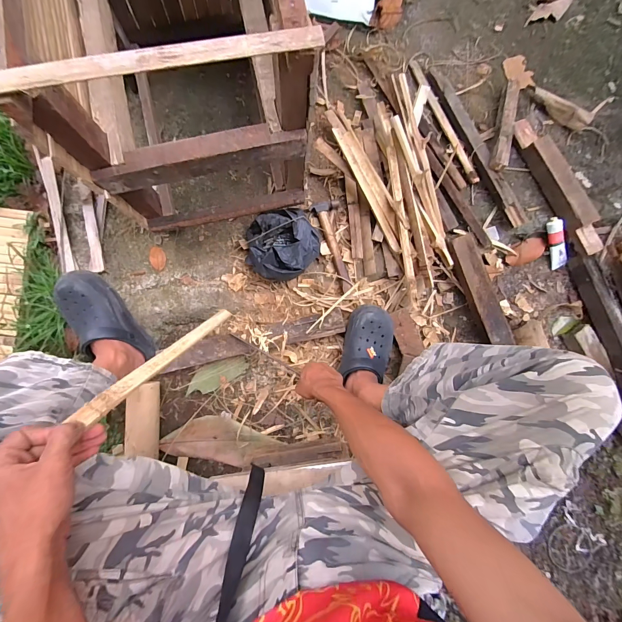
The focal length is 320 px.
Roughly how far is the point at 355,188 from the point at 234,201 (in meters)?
0.309

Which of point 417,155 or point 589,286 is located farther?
point 589,286

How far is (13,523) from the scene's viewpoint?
0.260m

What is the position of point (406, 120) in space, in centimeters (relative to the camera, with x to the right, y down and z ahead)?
(22.3, -44.3, 73.5)

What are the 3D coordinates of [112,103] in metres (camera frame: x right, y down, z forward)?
(-0.332, -0.346, 0.529)

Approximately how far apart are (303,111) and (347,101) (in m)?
0.457

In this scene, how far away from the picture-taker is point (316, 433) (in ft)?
2.645

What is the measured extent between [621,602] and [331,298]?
1094 mm

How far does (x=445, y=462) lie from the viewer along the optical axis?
416 mm

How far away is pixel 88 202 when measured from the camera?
0.773 meters

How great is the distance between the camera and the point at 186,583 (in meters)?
0.368

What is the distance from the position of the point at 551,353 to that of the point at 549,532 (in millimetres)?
743

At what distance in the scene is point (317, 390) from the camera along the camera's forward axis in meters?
0.566

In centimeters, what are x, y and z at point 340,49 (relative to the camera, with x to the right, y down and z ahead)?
(8.0, -71.2, 86.1)

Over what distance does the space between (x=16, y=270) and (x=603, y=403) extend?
1115 mm

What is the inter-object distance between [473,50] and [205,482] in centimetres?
123.6

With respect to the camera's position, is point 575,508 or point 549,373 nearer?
point 549,373

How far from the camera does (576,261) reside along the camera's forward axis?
84.5 centimetres

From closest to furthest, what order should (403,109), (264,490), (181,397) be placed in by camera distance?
(264,490)
(403,109)
(181,397)

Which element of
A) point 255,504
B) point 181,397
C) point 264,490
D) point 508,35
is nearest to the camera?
point 255,504

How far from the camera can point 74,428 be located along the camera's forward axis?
0.997 feet

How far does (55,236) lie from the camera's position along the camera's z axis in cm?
78.9
